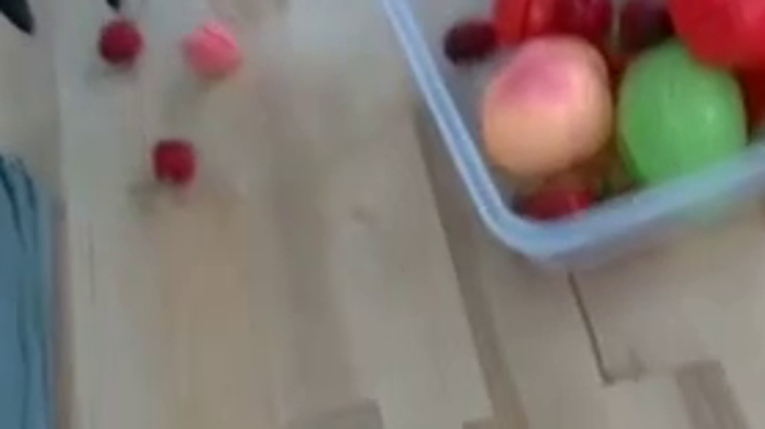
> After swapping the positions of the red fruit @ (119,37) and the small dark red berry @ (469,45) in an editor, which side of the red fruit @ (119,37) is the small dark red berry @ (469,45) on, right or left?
left
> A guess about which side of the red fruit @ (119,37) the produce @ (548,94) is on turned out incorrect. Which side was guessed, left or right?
left
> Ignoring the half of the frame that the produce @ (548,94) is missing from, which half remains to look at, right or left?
right
